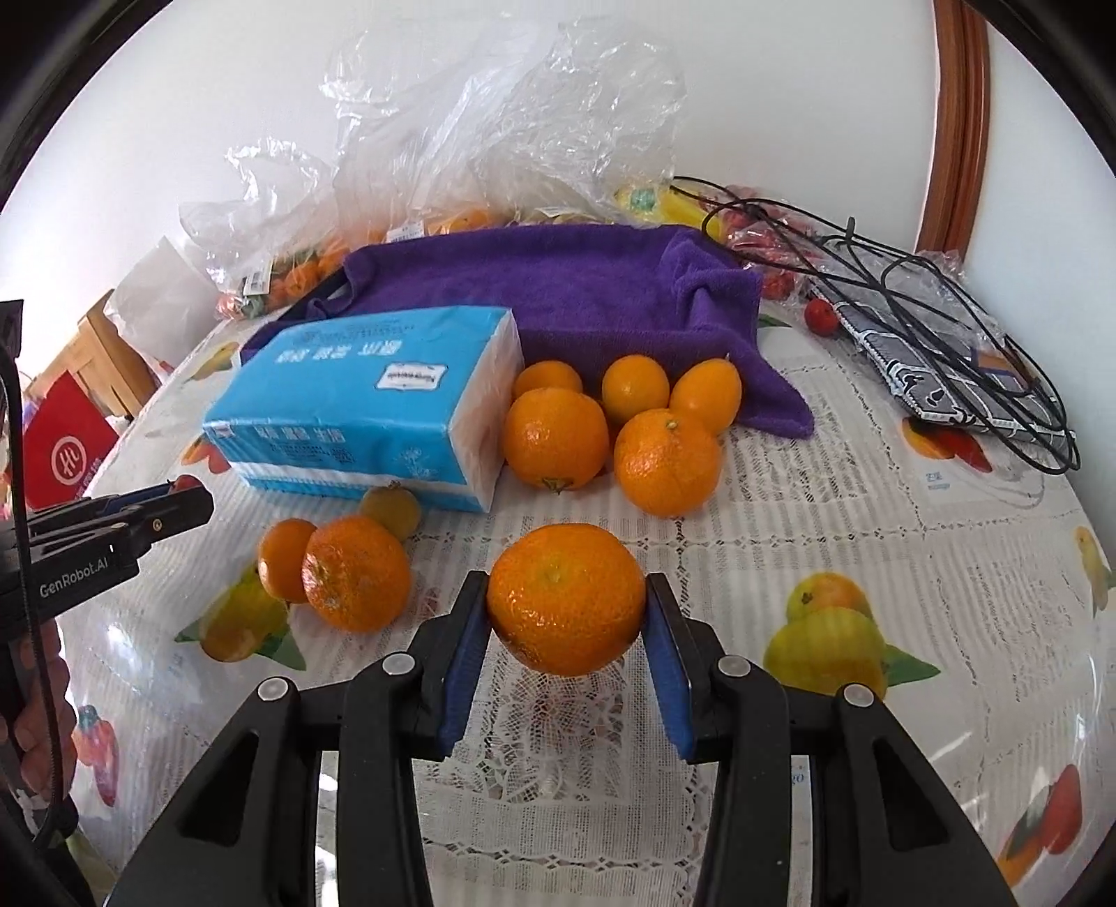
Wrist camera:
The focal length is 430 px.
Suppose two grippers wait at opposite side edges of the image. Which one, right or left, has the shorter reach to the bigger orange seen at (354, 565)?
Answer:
Left.
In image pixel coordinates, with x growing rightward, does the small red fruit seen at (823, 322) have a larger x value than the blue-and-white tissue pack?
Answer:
Yes.
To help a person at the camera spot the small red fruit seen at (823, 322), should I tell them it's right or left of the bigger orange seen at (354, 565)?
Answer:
Right.
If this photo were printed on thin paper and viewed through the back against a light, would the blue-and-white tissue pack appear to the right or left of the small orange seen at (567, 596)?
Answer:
Right.
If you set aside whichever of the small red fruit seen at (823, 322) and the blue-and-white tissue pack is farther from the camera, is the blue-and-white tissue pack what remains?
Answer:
Yes.
